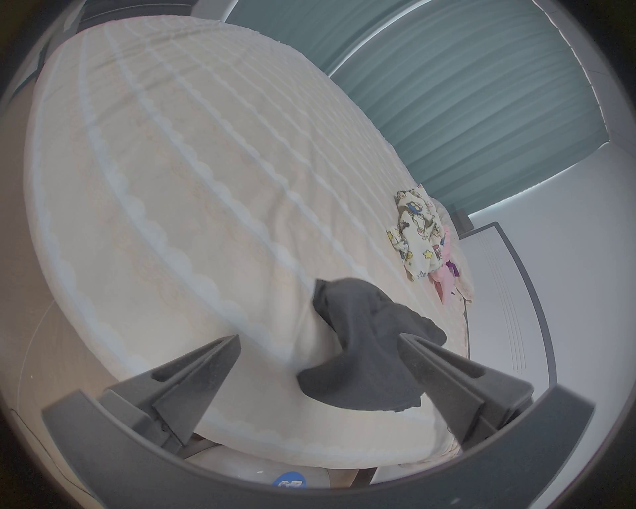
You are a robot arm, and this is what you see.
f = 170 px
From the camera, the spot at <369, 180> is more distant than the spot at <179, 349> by 13 inches.
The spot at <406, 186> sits 29 inches from the camera.
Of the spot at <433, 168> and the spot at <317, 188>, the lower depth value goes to the spot at <317, 188>.
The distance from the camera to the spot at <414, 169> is 52 inches.
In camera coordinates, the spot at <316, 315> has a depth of 7 inches.
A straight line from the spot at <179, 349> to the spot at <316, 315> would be 5 inches long.
